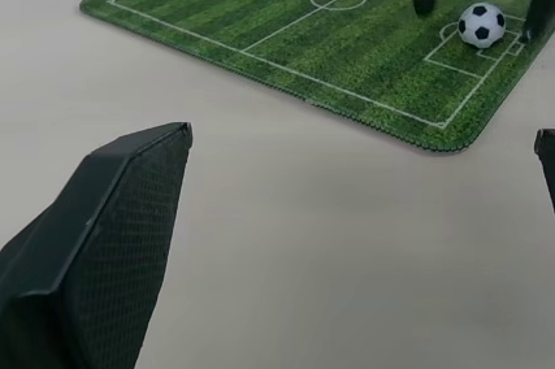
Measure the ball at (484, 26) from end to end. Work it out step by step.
Actual size ≈ 2.2 cm
Edge pixels: (461, 15), (502, 35)
Apparent size = √((502 - 461)² + (35 - 15)²) = 46 px
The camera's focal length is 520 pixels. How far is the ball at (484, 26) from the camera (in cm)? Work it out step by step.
Distance = focal length · actual size / apparent size = 520 · 2.2 / 46 = 24.9 cm
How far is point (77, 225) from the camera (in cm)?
6.2
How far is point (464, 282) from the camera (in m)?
0.134
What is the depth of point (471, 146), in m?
0.189
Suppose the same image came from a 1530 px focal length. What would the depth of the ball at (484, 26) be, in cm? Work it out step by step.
Distance = focal length · actual size / apparent size = 1530 · 2.2 / 46 = 73.2 cm
